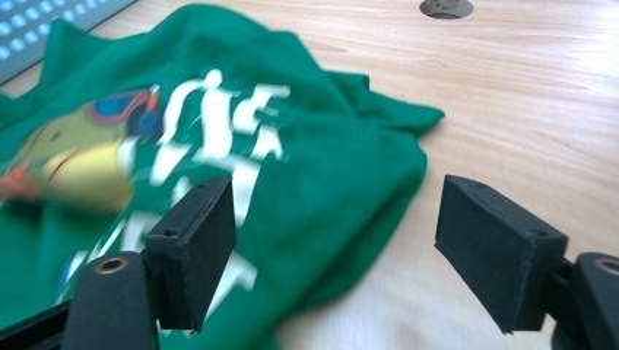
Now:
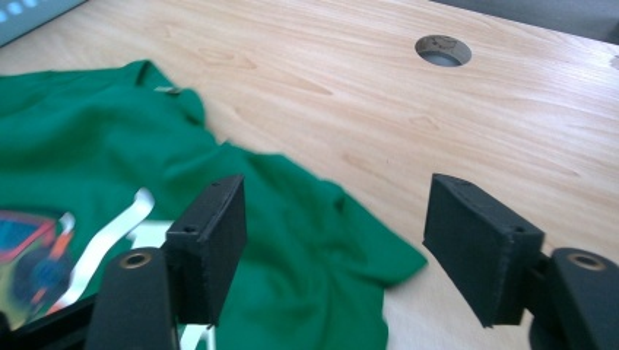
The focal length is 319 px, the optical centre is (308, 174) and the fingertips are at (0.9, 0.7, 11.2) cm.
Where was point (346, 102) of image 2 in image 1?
[360, 56]
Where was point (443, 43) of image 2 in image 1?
[445, 3]
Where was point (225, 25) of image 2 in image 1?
[245, 11]
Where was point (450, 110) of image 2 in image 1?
[457, 51]
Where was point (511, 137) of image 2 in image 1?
[518, 66]
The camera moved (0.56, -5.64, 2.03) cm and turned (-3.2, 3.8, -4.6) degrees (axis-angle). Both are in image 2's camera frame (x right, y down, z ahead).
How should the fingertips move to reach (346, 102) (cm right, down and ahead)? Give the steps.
Same point in image 1: (360, 56)
Lens distortion: small
Without the rotation = (360, 56) rotated by (3.2, -3.8, 4.6) degrees = (350, 40)
Disparity in y = 40 − 102 = -62 px
Pixels from centre = 40 − 174 = -134 px
Depth = (focal length × move down − pixels from centre × move ahead) ÷ disparity = (319 × (-5.64) − (-134) × 2.03) ÷ (-62) = (-1799.16 − (-272.02)) ÷ (-62) = -1527.14 ÷ (-62) = 24.6 cm
Right of the camera = (x − centre x) × depth ÷ focal length = (346 − 308) × 24.6 ÷ 319 = 2.9 cm
Down from the camera = (y − centre y) × depth ÷ focal length = (102 − 174) × 24.6 ÷ 319 = -5.6 cm
Offset = (right, down, depth) − fingertips = (2.9, -5.6, 24.6) − (0.9, 0.7, 11.2) = (2.0, -6.3, 13.4) cm
Between the fingers? no
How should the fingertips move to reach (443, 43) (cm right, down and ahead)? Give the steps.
Same point in image 1: (445, 3)
Lens distortion: small
Without the rotation = (445, 3) rotated by (3.2, -3.8, 4.6) degrees = (438, -5)
Disparity in y = -5 − 43 = -48 px
Pixels from centre = -5 − 174 = -179 px
Depth = (focal length × move down − pixels from centre × move ahead) ÷ disparity = (319 × (-5.64) − (-179) × 2.03) ÷ (-48) = (-1799.16 − (-363.37)) ÷ (-48) = -1435.79 ÷ (-48) = 29.9 cm
Right of the camera ≈ 12.8 cm
Down from the camera ≈ -12.5 cm
Offset = (right, down, depth) − fingertips = (12.8, -12.5, 29.9) − (0.9, 0.7, 11.2) = (11.9, -13.2, 18.7) cm
Between the fingers? no
